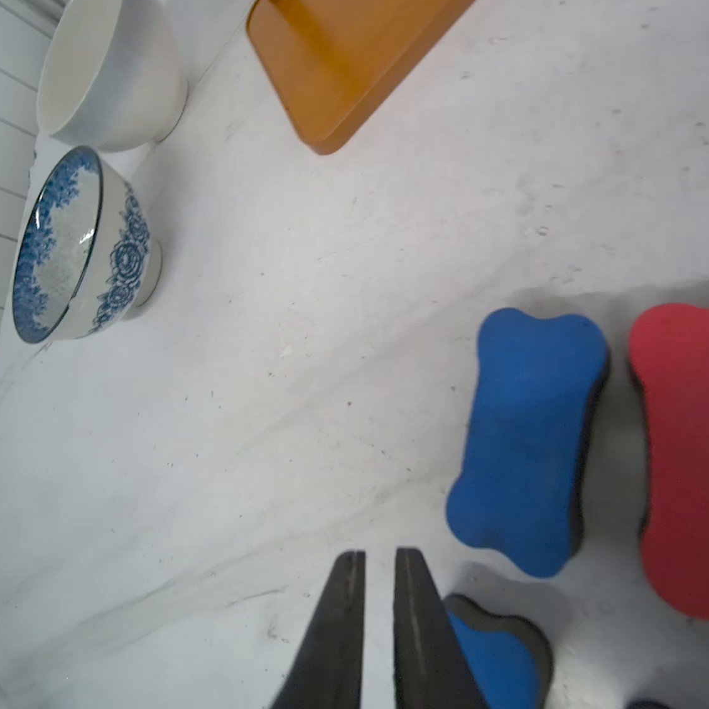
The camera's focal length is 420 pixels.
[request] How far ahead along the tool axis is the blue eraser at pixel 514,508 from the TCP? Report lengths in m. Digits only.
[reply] 0.028
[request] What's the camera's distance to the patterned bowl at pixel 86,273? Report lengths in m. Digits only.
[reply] 0.233
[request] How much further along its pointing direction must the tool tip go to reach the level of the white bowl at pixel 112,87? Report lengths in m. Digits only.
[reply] 0.236
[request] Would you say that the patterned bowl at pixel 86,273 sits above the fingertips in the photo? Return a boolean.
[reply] true
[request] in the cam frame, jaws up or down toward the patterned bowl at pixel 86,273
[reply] up
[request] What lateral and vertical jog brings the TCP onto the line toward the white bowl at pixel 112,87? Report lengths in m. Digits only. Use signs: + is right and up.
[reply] [-0.169, +0.098]
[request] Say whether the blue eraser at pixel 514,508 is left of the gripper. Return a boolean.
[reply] false
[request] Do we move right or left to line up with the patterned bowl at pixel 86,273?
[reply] left
